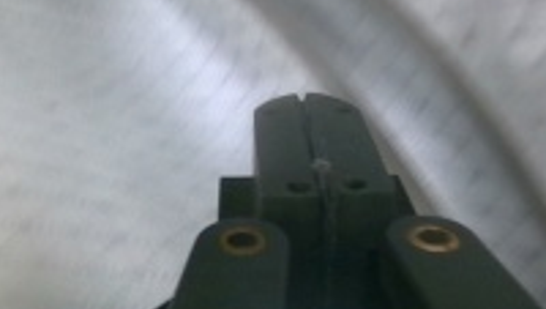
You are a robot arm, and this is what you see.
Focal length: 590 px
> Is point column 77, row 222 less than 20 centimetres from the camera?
Yes
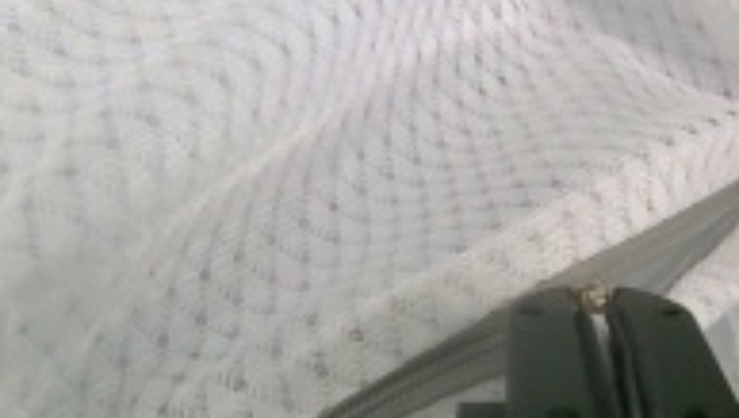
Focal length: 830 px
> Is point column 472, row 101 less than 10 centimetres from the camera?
No
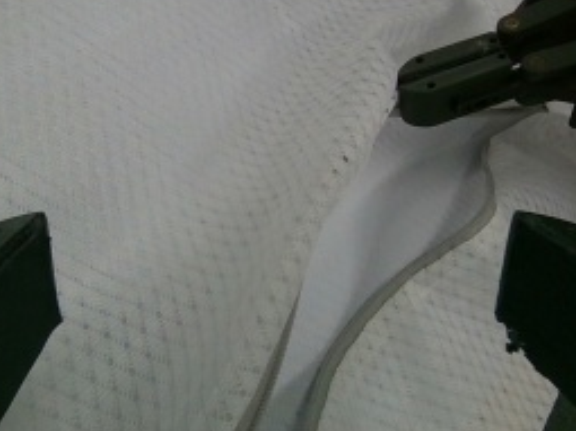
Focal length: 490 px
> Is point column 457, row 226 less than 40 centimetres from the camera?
Yes
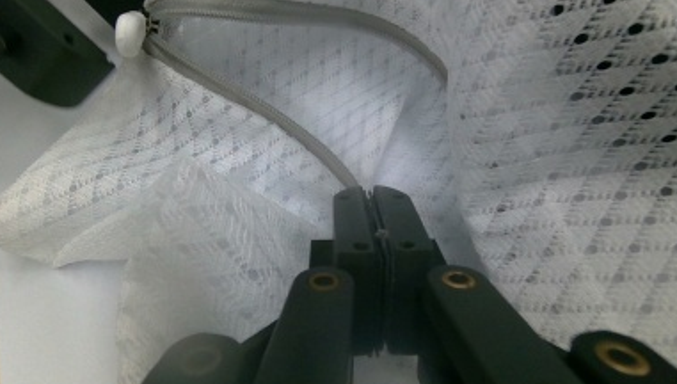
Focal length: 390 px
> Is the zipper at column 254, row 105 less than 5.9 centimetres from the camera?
No
